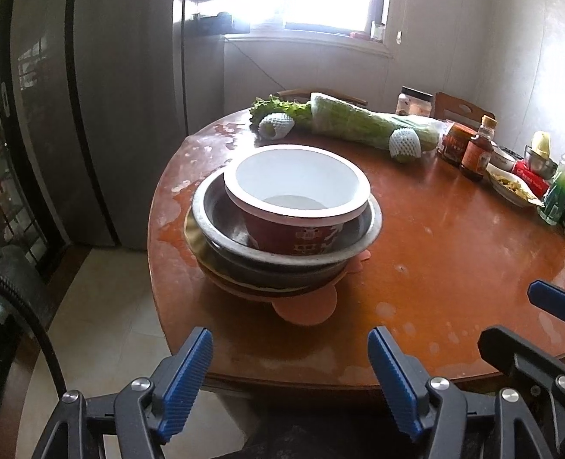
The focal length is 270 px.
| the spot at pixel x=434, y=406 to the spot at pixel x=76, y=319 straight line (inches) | 54.0 |
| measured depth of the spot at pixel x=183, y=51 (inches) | 29.4 |
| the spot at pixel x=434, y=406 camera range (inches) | 2.3 |
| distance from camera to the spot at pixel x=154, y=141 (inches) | 34.9 |
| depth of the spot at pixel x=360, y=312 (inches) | 8.1 |
